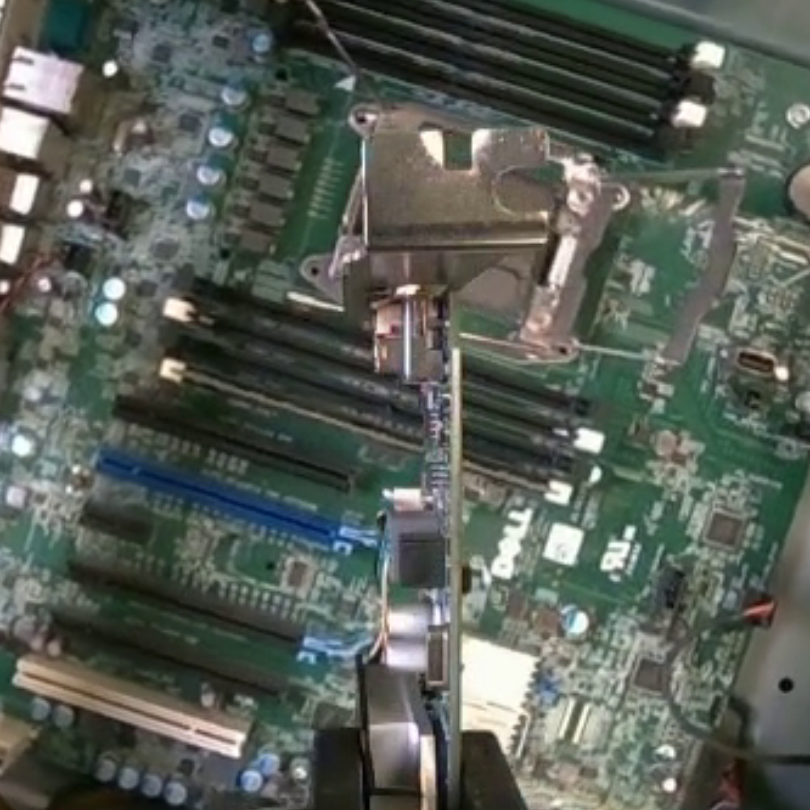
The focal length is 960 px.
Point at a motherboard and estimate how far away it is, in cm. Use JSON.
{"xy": [166, 597], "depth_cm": 34.2}
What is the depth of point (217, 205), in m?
0.340
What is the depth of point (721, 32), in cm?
32.5
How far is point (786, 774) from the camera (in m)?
0.345
